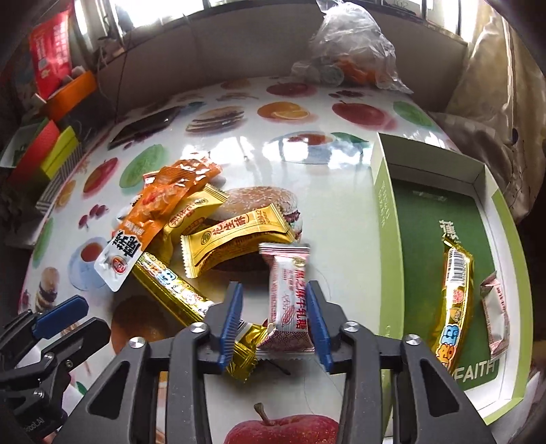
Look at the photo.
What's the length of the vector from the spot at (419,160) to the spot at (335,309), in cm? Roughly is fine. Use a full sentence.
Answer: The actual distance between the spot at (419,160) and the spot at (335,309) is close to 18 cm.
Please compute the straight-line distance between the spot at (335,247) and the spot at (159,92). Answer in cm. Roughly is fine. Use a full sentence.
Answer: distance from the spot at (335,247) to the spot at (159,92) is roughly 61 cm
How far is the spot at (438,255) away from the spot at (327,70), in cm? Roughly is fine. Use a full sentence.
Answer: The estimated distance from the spot at (327,70) to the spot at (438,255) is 38 cm.
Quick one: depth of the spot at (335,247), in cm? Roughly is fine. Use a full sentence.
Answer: From where the picture was taken, the spot at (335,247) is about 15 cm away.
